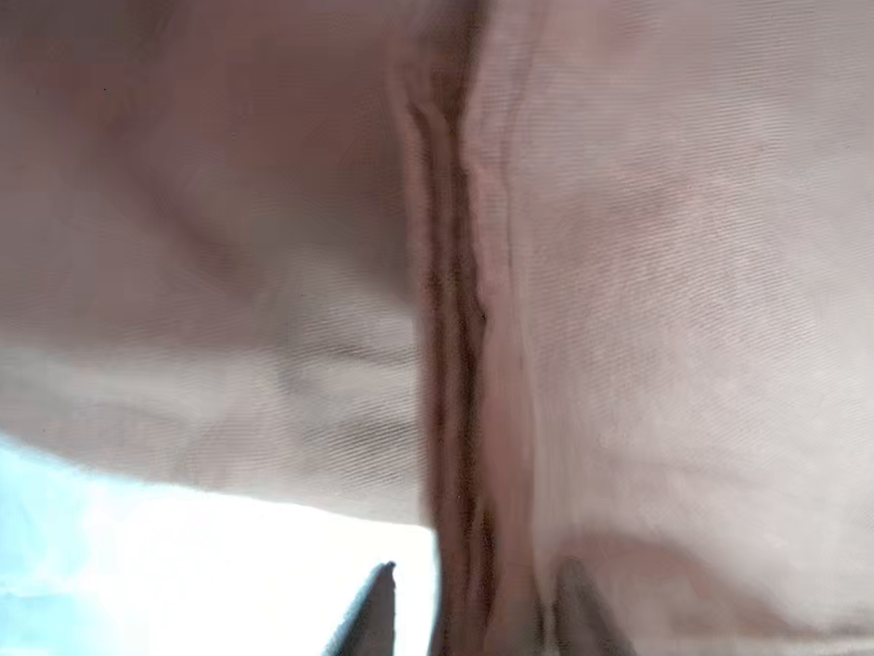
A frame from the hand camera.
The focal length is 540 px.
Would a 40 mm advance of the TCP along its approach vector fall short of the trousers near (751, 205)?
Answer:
yes
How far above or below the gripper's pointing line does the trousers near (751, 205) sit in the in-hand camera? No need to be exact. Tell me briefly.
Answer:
Shift 31 mm up to line up.
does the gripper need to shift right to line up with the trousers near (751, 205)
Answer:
yes
